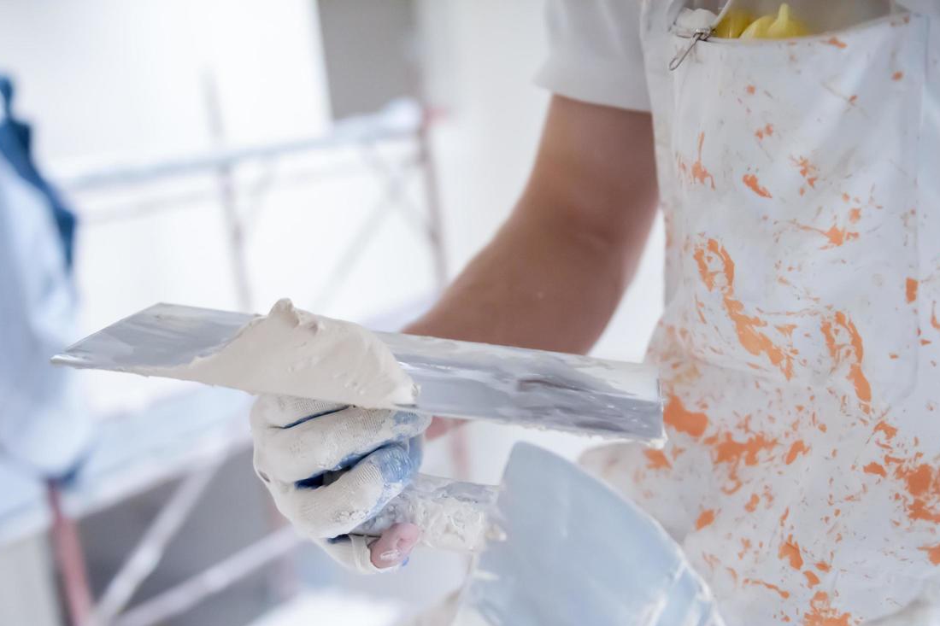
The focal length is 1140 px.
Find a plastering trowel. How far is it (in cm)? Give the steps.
Position in the image: (424, 392)
Endpoints: (62, 352), (660, 437)
Span in pixels = sqrt((660 - 62)^2 + (437 - 352)^2) = 604 px
Physical span ≈ 27.5 cm
Distance = focal length * physical span / span in pixels = 1140 * 27.5 / 604 = 51.9 cm
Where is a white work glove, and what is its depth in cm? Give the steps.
Position in the image: (338, 472)
Endpoints: (265, 395), (410, 548)
Span in pixels = sqrt((410 - 265)^2 + (548 - 395)^2) = 211 px
Physical span ≈ 10.1 cm
Distance = focal length * physical span / span in pixels = 1140 * 10.1 / 211 = 54.6 cm
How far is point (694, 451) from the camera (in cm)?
64.9
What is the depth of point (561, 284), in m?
0.737
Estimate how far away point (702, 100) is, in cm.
56.6
